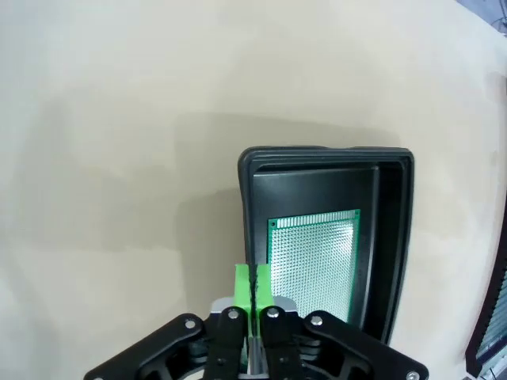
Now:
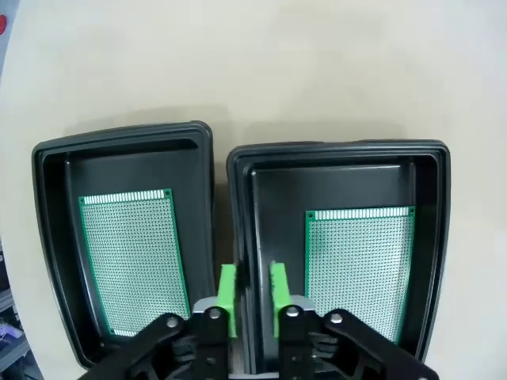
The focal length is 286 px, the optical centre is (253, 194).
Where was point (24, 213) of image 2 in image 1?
out of view
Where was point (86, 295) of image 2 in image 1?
out of view
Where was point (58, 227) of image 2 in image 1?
out of view
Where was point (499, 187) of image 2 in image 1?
[93, 236]
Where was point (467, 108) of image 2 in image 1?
[35, 145]
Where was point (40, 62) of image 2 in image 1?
out of view
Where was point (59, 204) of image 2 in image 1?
out of view
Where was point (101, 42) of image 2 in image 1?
out of view
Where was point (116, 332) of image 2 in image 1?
out of view
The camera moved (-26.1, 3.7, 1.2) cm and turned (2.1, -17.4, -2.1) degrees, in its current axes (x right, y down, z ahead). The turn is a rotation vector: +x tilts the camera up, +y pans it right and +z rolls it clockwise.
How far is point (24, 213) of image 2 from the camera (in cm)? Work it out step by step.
In image 1: out of view, so can't triangulate
Estimated depth ≈ 20.1 cm
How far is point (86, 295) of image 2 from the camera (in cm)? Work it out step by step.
In image 1: out of view, so can't triangulate
Estimated depth ≈ 20.0 cm
